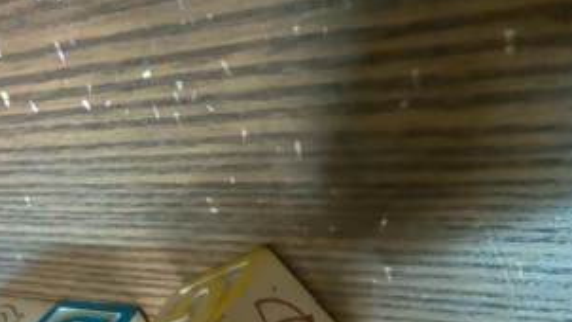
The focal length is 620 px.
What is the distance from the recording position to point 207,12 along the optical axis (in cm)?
9.1

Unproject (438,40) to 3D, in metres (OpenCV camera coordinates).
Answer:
(0.019, -0.015, 0.079)

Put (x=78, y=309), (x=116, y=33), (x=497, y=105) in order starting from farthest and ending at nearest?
(x=78, y=309) > (x=116, y=33) > (x=497, y=105)

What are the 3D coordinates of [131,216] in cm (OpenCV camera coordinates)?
(-3.1, 1.2, 12.6)

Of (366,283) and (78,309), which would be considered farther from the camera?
(78,309)

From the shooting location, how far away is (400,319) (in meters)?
0.110

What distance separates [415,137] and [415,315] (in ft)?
0.121

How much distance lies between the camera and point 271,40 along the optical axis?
0.293 feet

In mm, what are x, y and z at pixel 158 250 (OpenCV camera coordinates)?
(-27, 19, 129)

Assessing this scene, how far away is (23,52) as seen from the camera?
11.2cm

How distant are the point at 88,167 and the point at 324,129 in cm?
5.4

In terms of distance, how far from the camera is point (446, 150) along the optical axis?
8.7cm

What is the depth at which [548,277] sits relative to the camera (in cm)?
9.1

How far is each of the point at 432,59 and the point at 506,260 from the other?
0.113ft

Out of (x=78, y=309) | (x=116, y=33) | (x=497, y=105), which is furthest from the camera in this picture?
(x=78, y=309)

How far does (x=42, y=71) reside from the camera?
0.113 meters

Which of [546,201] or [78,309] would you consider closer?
[546,201]

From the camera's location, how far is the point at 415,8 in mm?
78

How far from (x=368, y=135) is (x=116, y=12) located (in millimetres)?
44

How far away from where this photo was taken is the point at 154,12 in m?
0.095

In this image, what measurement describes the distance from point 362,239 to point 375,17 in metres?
0.039

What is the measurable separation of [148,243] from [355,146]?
5.6 centimetres
